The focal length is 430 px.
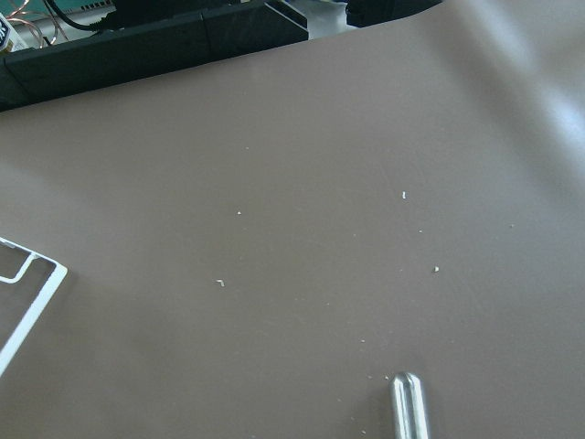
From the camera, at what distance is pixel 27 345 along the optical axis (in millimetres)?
328

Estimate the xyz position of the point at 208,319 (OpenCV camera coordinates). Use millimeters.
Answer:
(-66, 77, 335)

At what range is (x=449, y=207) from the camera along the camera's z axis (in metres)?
0.37

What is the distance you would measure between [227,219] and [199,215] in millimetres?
25

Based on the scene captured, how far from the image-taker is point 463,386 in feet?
1.03

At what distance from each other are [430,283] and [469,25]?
0.30 m

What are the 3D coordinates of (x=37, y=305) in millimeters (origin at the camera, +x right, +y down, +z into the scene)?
(-202, 66, 336)

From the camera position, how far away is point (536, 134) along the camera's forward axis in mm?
405

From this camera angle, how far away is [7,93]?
405 millimetres

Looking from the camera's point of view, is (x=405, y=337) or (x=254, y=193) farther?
(x=254, y=193)

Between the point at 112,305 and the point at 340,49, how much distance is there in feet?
1.09

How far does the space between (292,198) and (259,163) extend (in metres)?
0.05

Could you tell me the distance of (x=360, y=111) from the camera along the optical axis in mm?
417

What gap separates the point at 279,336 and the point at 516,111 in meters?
0.32

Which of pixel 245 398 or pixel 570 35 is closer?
pixel 245 398

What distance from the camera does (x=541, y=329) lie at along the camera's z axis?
0.33 meters

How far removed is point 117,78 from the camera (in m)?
0.43

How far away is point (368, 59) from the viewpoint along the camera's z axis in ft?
1.45

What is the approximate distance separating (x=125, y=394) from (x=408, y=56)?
409mm

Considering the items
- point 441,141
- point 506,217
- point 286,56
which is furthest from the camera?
point 286,56

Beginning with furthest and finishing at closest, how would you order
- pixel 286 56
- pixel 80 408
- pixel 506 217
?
pixel 286 56 → pixel 506 217 → pixel 80 408

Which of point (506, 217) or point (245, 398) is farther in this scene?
point (506, 217)

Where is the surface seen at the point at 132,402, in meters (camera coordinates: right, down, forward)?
(-0.117, 0.133, 0.311)
